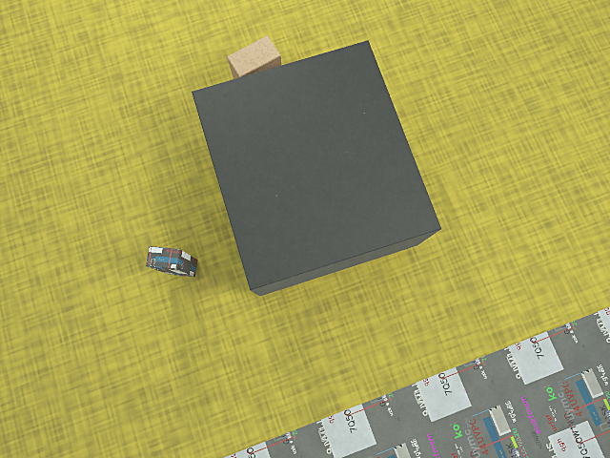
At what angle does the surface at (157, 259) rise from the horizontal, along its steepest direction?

About 0 deg

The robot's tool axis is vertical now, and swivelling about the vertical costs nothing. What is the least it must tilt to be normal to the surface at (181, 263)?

About 89 deg

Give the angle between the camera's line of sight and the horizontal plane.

About 78 deg

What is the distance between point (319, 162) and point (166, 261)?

About 0.170 m

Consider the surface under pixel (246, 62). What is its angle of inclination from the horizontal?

About 0 deg

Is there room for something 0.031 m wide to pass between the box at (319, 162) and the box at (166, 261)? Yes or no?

Yes

